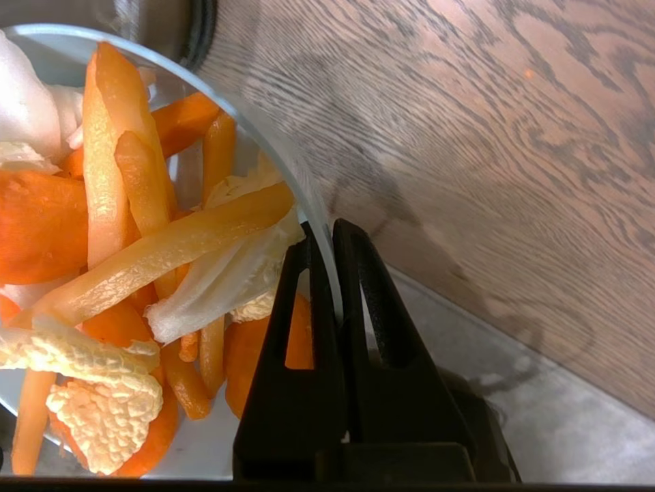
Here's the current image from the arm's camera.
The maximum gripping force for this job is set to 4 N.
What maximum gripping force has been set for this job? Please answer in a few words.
4 N

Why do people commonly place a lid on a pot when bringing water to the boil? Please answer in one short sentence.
A lid retains heat, so the water boils sooner.

Is the point at 95,387 set back farther from the camera than the point at 470,394? True or false?
false

How do the point at 492,281 and the scraps at 128,205 compare, which is closer to the camera?
scraps at 128,205

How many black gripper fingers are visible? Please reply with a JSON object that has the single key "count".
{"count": 2}

How far away does the point at 31,231 sit from the point where this was shot in centimeters? Roughly is fine. Just the number.
11

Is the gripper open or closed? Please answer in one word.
Closed

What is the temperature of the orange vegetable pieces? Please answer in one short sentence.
The temperature of the vegetable pieces cannot be determined from the photo.

